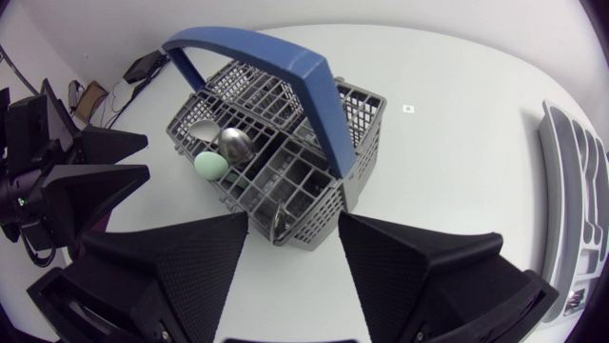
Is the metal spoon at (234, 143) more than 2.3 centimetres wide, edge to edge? yes
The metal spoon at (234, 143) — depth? 16.7 centimetres
